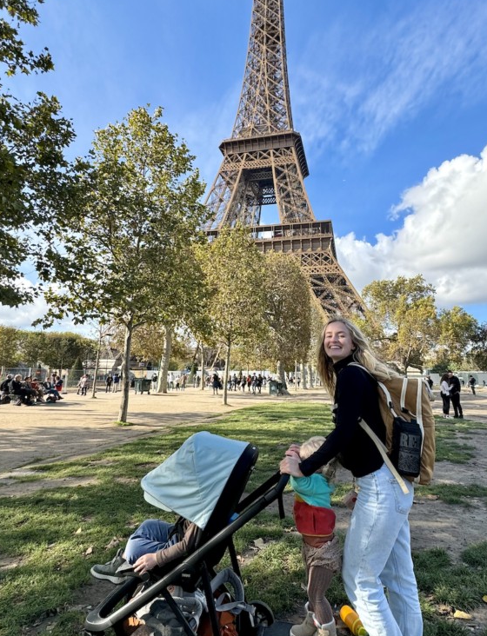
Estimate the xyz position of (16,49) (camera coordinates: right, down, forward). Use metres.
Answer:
(-4.20, -5.02, 7.93)

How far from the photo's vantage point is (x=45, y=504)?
5.22 metres

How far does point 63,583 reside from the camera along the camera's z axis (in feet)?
10.8

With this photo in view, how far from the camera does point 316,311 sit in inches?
1757

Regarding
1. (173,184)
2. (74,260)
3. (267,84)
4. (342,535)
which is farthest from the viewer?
(267,84)

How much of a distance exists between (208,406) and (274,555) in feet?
53.8

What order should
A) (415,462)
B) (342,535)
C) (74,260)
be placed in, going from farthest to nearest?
(74,260) → (342,535) → (415,462)

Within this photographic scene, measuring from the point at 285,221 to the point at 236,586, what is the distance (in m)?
45.6

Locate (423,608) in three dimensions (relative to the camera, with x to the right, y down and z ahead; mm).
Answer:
(1272, 2048, 2925)

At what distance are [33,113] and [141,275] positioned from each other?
179 inches

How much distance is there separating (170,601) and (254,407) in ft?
57.0

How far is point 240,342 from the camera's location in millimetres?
23738

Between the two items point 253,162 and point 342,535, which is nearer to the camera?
point 342,535

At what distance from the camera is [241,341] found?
77.2ft

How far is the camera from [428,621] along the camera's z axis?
2777 mm

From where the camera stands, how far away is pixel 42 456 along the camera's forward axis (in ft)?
27.2

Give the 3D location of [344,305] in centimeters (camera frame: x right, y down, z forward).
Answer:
(1053, -138, 4270)

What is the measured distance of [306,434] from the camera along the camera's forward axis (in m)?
9.84

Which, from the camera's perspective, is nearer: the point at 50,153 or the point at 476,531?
the point at 476,531

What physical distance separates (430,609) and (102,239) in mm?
11190

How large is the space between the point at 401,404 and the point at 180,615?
1481 mm

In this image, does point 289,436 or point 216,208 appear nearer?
point 289,436

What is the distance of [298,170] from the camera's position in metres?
47.1
